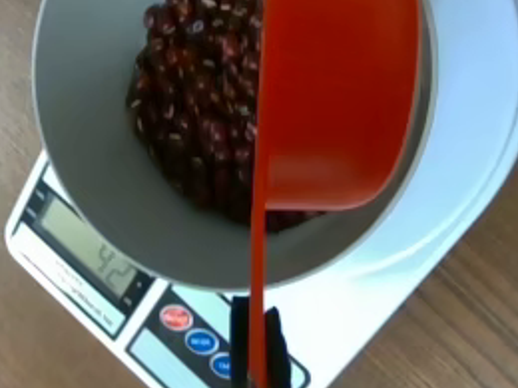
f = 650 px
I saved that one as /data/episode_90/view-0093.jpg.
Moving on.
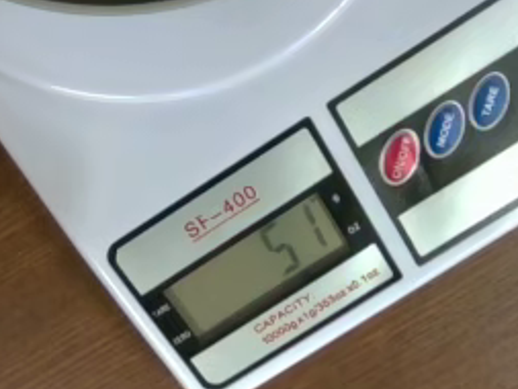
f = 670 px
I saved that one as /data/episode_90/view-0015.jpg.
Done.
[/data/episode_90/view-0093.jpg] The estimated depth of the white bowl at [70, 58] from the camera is 0.207 m.
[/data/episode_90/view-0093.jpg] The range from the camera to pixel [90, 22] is 0.208 m.
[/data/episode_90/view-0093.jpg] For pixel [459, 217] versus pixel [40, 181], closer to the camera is pixel [459, 217].
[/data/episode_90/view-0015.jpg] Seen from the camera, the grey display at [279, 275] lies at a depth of 0.194 m.
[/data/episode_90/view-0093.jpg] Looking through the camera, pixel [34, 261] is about 0.293 m away.
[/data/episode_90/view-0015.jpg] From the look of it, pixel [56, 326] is 0.210 m from the camera.
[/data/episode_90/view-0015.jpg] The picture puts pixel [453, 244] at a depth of 0.197 m.
